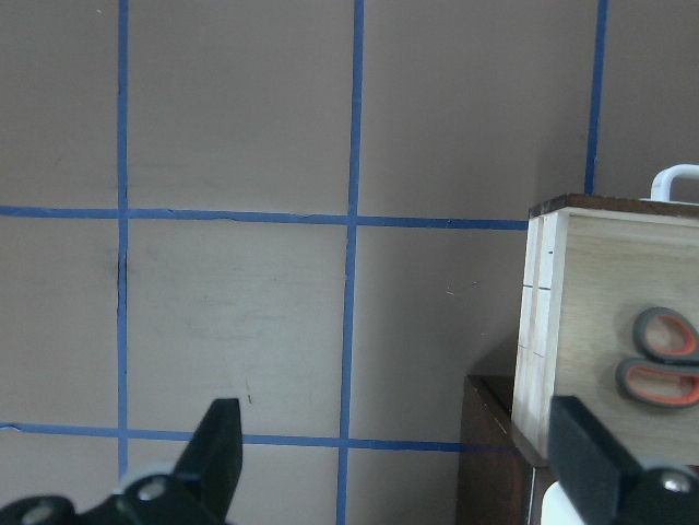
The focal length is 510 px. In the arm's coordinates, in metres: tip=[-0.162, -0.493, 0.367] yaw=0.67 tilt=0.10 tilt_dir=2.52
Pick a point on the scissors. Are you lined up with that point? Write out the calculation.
Scissors: at (663, 380)
Going straight down, the gripper lands at: (374, 315)
Offset right in the picture: about 0.223 m
Offset up in the picture: about -0.036 m
Picture right, in the arm's axes = (cos(yaw), sin(yaw)) = (cos(0.67), sin(0.67)) = (0.784, 0.621)
Picture up, in the arm's axes = (-sin(yaw), cos(yaw)) = (-0.621, 0.784)
Move = offset right * picture right + offset up * picture up = 0.223 * (0.784, 0.621) + (-0.036) * (-0.621, 0.784) = (0.197, 0.110) m
Target = tip + move = (-0.162, -0.493) + (0.197, 0.110) = (0.035, -0.383) m
Distance to move = sqrt(0.197^2 + 0.110^2) = 0.226 m
Lined up (within 0.02 m)? 0.226 >= 0.02, so no
